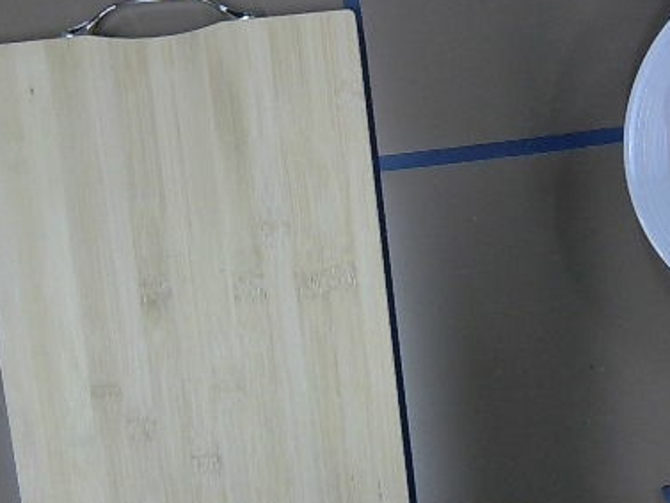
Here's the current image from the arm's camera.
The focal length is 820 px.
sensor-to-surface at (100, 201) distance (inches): 21
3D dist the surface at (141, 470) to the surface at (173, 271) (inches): 5
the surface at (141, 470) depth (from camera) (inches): 21
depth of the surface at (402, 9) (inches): 20
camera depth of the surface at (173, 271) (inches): 21
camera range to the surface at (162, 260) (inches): 21
